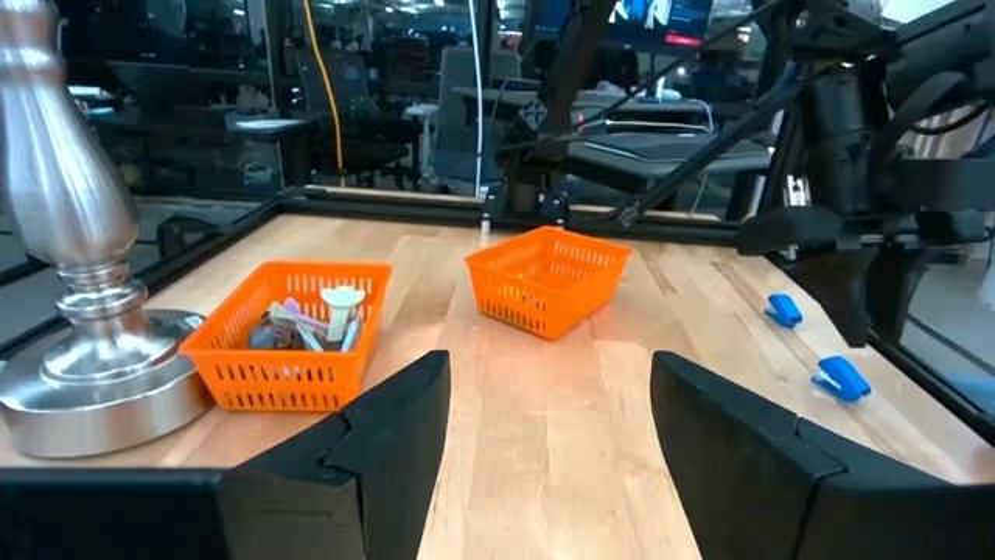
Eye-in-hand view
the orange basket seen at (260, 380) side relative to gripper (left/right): left
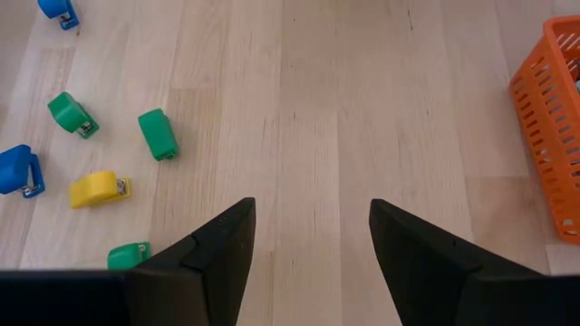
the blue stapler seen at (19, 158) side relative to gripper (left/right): left
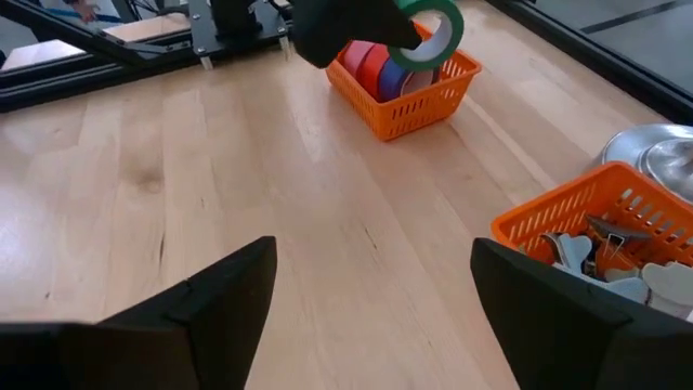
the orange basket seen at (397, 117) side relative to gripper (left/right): right
